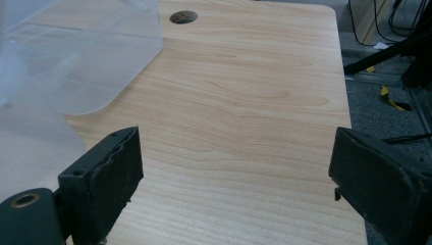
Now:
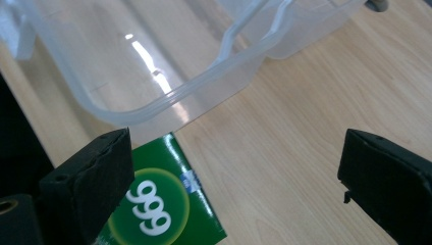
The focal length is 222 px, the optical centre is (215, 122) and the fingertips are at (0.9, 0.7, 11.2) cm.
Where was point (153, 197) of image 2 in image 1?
out of view
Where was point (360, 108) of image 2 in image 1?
[221, 97]
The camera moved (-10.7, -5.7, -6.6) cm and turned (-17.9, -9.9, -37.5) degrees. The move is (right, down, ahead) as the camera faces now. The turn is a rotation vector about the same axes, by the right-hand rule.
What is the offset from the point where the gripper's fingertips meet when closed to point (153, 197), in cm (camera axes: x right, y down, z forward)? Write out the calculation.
In image 1: out of view, so can't triangulate
Depth ≈ 15.2 cm
Right of the camera = (x − centre x) × depth ÷ focal length = (153 − 215) × 15.2 ÷ 222 = -4.2 cm
Down from the camera = (y − centre y) × depth ÷ focal length = (197 − 122) × 15.2 ÷ 222 = 5.1 cm
Offset = (right, down, depth) − fingertips = (-4.2, 5.1, 15.2) − (0.9, 0.7, 11.2) = (-5.1, 4.4, 4.0) cm
Between the fingers? no
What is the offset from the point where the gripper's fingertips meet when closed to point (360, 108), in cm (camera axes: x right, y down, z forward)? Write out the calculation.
In image 1: (221, 97)
Lens distortion: small
With the camera's turn undone = (221, 97) rotated by (17.9, 9.9, 37.5) degrees = (299, 48)
Shift in x = 299 − 360 = -61 px
Pixels from centre = 299 − 215 = 84 px
Depth = (focal length × move right − pixels from centre × move ahead) ÷ shift = (222 × (-10.7) − 84 × (-6.6)) ÷ (-61) = (-2375.4 − (-554.4)) ÷ (-61) = -1821 ÷ (-61) = 29.9 cm
Right of the camera = (x − centre x) × depth ÷ focal length = (360 − 215) × 29.9 ÷ 222 = 19.5 cm
Down from the camera = (y − centre y) × depth ÷ focal length = (108 − 122) × 29.9 ÷ 222 = -1.9 cm
Offset = (right, down, depth) − fingertips = (19.5, -1.9, 29.9) − (0.9, 0.7, 11.2) = (18.6, -2.6, 18.7) cm
Between the fingers? no
